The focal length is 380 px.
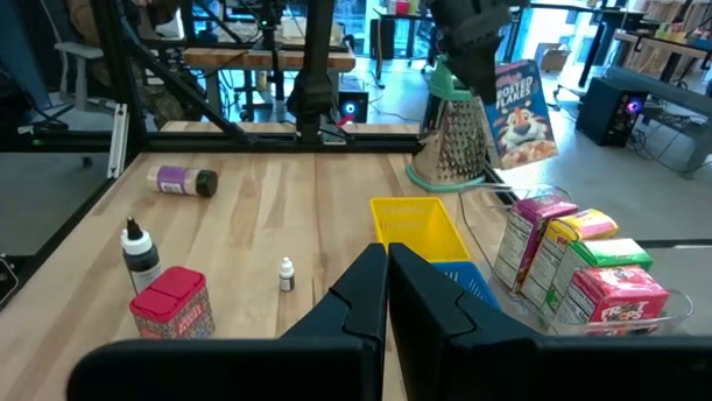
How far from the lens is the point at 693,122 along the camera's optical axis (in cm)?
266.5

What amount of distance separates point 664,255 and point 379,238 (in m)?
2.139

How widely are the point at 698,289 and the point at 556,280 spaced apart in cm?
193.1

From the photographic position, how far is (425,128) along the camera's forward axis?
728 mm

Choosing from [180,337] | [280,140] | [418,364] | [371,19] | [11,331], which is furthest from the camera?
[371,19]

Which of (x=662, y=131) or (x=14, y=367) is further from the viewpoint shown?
(x=662, y=131)

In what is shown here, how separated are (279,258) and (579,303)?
37.5 cm

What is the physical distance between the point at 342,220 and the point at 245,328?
247 mm

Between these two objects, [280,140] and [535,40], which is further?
[535,40]

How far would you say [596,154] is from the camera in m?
3.009

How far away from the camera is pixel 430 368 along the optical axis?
0.065 metres

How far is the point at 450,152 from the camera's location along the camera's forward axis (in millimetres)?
715

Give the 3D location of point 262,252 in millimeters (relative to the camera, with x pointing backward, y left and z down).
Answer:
(-553, 136, 76)

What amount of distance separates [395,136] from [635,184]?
2.490m

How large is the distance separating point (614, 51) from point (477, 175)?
12.412ft

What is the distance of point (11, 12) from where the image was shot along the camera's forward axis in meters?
2.476

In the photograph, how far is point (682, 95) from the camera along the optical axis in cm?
260.4

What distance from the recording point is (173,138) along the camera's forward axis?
831 millimetres

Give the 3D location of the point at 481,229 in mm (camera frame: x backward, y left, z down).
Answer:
(-635, -211, 48)

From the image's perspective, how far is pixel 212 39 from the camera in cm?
180.0

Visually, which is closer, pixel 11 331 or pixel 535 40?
pixel 11 331

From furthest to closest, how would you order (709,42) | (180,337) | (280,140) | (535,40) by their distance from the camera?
(535,40) > (709,42) > (280,140) > (180,337)

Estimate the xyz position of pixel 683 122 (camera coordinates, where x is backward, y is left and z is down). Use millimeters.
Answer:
(-2713, -2384, -563)
